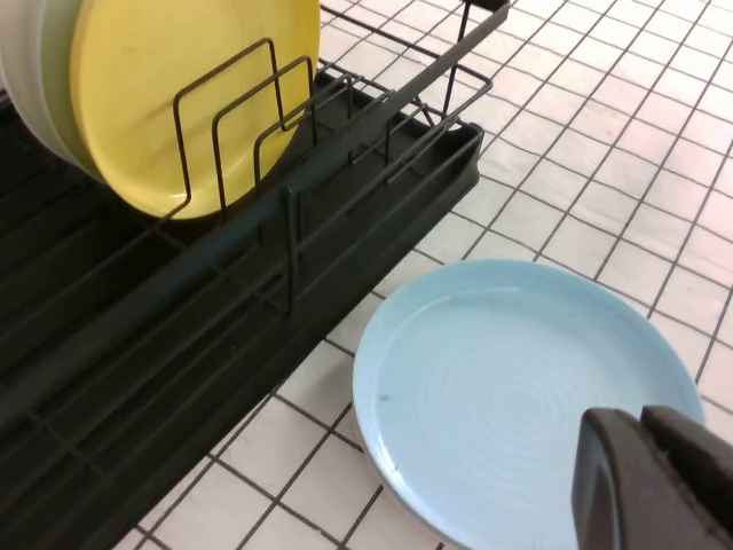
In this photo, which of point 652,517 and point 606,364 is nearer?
point 652,517

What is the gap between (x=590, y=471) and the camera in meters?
0.108

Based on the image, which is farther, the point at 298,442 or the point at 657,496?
the point at 298,442

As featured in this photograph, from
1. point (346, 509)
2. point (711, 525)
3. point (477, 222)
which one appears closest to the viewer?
point (711, 525)

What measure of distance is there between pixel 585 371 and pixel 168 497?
0.806 ft

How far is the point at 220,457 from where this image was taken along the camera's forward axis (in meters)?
0.390

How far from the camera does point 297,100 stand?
1.644 ft

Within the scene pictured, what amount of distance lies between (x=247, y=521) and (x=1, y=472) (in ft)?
0.418

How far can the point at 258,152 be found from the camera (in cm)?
48.0

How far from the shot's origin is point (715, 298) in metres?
0.491

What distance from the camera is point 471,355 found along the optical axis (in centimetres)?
41.6

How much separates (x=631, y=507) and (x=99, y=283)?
16.40 inches

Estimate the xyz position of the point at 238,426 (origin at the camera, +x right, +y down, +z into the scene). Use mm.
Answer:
(-75, 84, 402)

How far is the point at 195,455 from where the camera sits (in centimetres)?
38.4

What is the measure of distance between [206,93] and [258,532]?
260 mm

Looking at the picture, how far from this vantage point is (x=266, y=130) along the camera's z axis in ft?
1.610

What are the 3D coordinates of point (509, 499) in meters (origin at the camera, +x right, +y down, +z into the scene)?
(0.072, 0.112, 0.359)

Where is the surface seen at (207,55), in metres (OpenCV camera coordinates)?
(-0.097, -0.135, 0.420)

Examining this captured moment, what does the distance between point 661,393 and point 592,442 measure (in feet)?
1.046

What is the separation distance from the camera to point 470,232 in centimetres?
51.3

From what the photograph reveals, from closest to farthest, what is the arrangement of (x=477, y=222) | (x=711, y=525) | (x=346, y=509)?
1. (x=711, y=525)
2. (x=346, y=509)
3. (x=477, y=222)

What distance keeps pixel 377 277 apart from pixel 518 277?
3.76 inches

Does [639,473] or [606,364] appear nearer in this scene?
[639,473]
